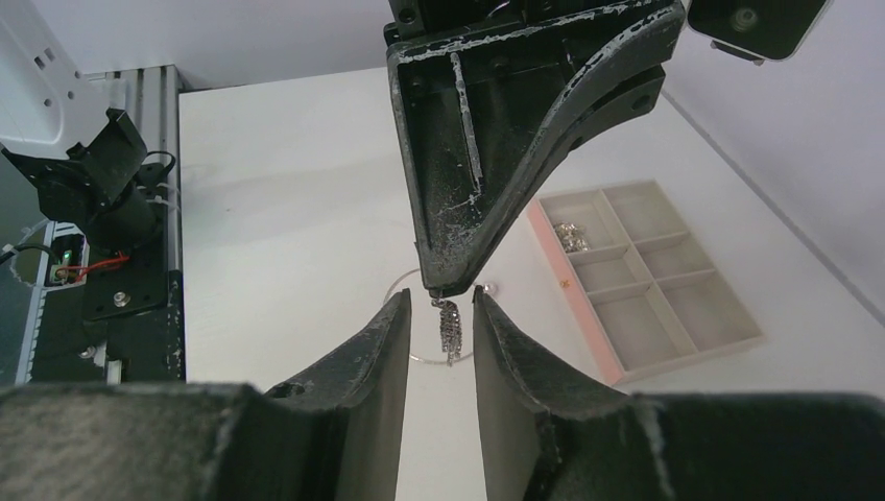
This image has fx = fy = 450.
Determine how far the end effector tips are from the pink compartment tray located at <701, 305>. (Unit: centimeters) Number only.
43.5
